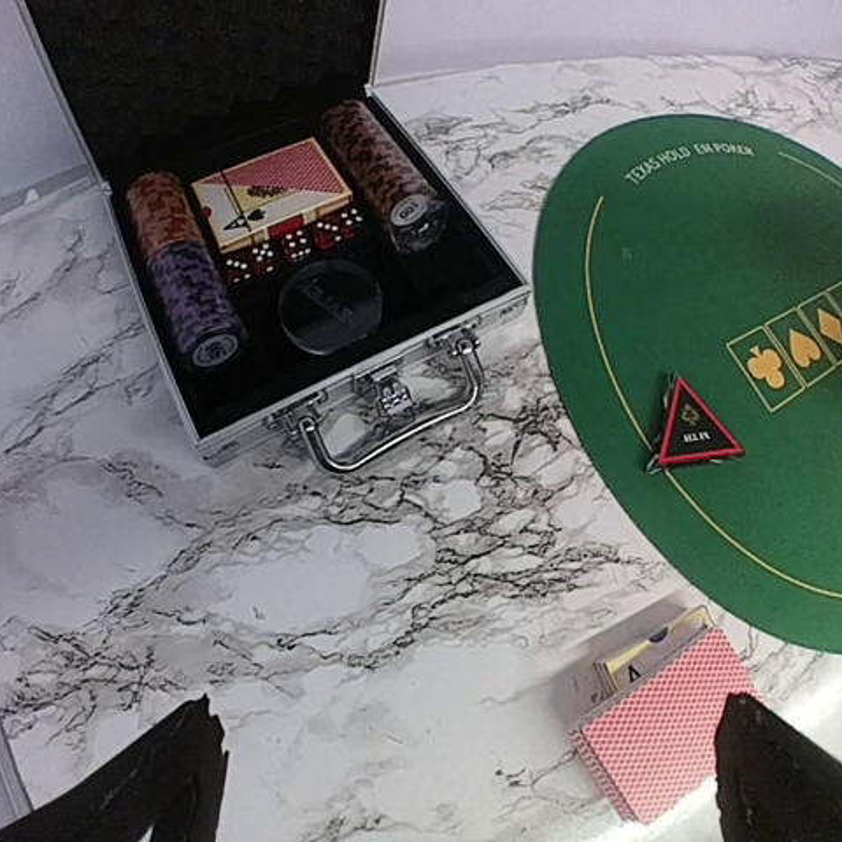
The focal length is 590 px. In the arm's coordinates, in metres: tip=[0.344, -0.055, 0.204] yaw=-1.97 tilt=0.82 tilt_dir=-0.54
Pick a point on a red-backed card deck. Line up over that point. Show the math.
Red-backed card deck: pixel (648, 741)
Spot straight below the gripper: (410, 688)
Gap right in the picture ≈ 0.110 m
Gap up in the picture ≈ -0.031 m
Picture right, in the arm's axes = (cos(yaw), sin(yaw)) = (cos(-1.97), sin(-1.97)) = (-0.389, -0.921)
Picture up, in the arm's axes = (-sin(yaw), cos(yaw)) = (0.921, -0.389)
Move = gap right × picture right + gap up × picture up = 0.110 × (-0.389, -0.921) + (-0.031) × (0.921, -0.389) = (-0.071, -0.089) m
New position = tip + move = (0.344, -0.055) + (-0.071, -0.089) = (0.273, -0.144) m
Distance to move = √((-0.071)² + (-0.089)²) = 0.114 m
Lined up before moving (within 0.02 m)? 0.114 ≥ 0.02, so no
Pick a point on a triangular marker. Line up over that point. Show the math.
Triangular marker: pixel (693, 437)
Spot straight below the gripper: (410, 688)
Gap right in the picture ≈ 0.165 m
Gap up in the picture ≈ 0.135 m
Picture right, in the arm's axes = (cos(yaw), sin(yaw)) = (cos(-1.97), sin(-1.97)) = (-0.389, -0.921)
Picture up, in the arm's axes = (-sin(yaw), cos(yaw)) = (0.921, -0.389)
Move = gap right × picture right + gap up × picture up = 0.165 × (-0.389, -0.921) + 0.135 × (0.921, -0.389) = (0.060, -0.204) m
New position = tip + move = (0.344, -0.055) + (0.060, -0.204) = (0.404, -0.259) m
Distance to move = √(0.060² + (-0.204)²) = 0.213 m
Lined up before moving (within 0.02 m)? 0.213 ≥ 0.02, so no
